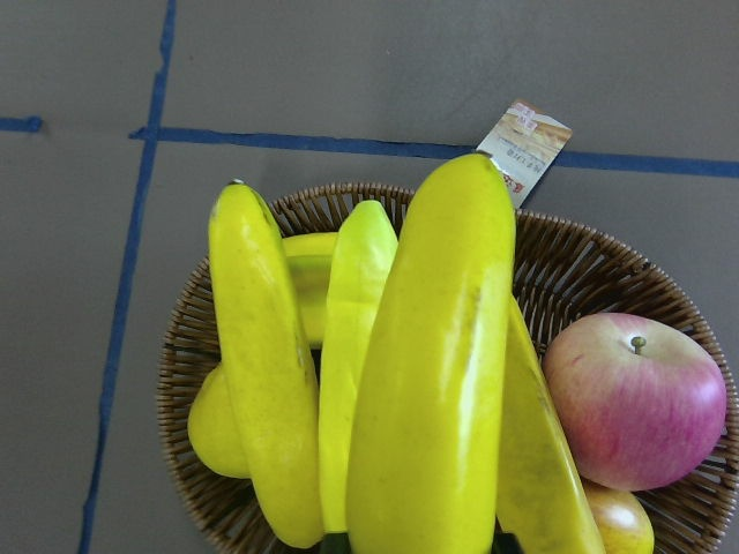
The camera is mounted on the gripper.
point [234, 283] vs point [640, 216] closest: point [234, 283]
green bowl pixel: No green bowl in view
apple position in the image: [636, 399]
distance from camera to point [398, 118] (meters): 0.379
